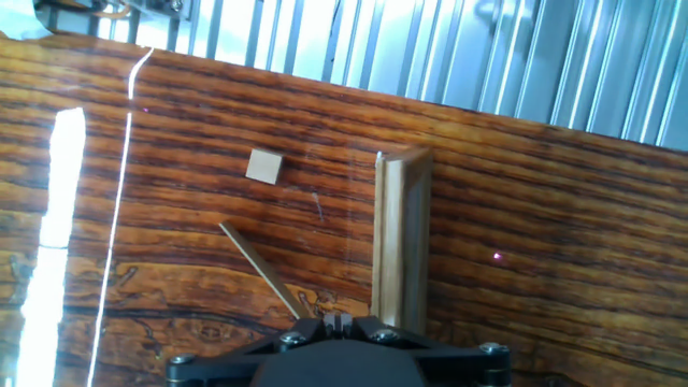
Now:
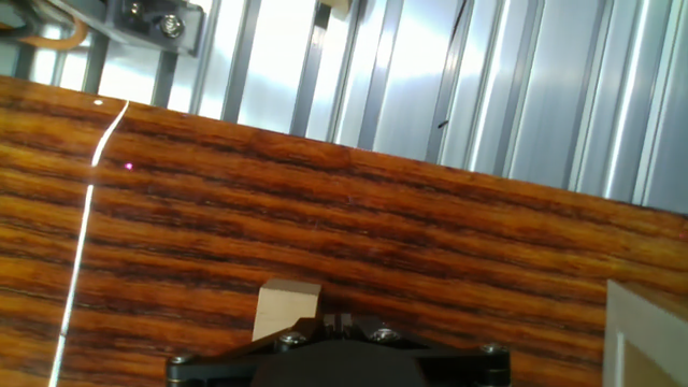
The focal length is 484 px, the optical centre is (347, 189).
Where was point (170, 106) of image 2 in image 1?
[176, 51]
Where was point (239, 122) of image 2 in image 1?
[215, 58]
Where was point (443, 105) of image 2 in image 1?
[333, 44]
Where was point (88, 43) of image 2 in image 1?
[129, 15]
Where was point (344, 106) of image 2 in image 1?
[275, 49]
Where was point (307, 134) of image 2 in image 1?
[255, 64]
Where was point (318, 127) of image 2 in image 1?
[261, 58]
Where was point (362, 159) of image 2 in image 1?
[286, 79]
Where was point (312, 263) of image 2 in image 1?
[261, 138]
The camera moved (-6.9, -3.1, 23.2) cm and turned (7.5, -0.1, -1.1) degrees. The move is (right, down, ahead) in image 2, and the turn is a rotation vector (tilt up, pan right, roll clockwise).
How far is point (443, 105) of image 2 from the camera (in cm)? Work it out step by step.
Match in image 1: (333, 44)
Lens distortion: small
Corrected for the turn = (333, 44) rotated by (-7.5, 0.1, 1.1) degrees = (336, 111)
Parallax in x = 336 − 443 = -107 px
Pixels from centre = 336 − 347 = -11 px
Depth = (focal length × move right − pixels from centre × move ahead) ÷ parallax = (484 × (-6.9) − (-11) × 23.2) ÷ (-107) = (-3339.6 − (-255.2)) ÷ (-107) = -3084.4 ÷ (-107) = 28.8 cm
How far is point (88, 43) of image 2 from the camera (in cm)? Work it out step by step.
Match in image 1: (129, 15)
Lens distortion: small
Corrected for the turn = (129, 15) rotated by (-7.5, 0.1, 1.1) degrees = (141, 80)
Parallax in x = 141 − 88 = 53 px
Pixels from centre = 141 − 347 = -206 px
Depth = (focal length × move right − pixels from centre × move ahead) ÷ parallax = (484 × (-6.9) − (-206) × 23.2) ÷ 53 = (-3339.6 − (-4779.2)) ÷ 53 = 1439.6 ÷ 53 = 27.2 cm
